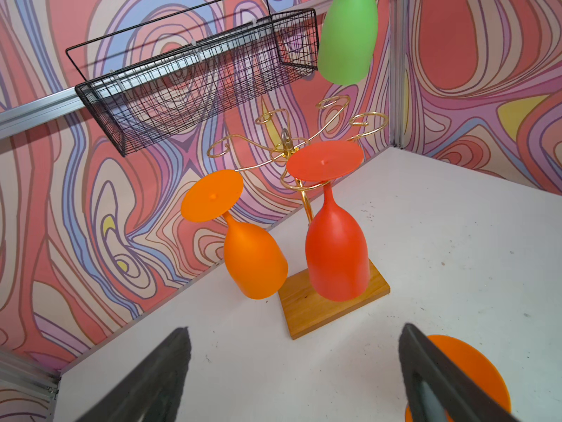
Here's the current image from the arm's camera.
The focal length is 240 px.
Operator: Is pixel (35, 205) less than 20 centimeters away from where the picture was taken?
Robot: No.
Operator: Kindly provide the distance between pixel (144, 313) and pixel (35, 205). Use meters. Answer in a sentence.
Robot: The Euclidean distance from pixel (144, 313) to pixel (35, 205) measures 0.341 meters.
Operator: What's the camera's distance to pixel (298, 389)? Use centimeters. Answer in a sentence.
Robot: Seen from the camera, pixel (298, 389) lies at a depth of 40.0 centimeters.
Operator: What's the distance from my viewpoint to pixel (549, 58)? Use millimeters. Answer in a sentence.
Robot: The z-distance from the camera to pixel (549, 58) is 467 millimeters.
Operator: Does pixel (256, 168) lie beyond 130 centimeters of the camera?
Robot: No.
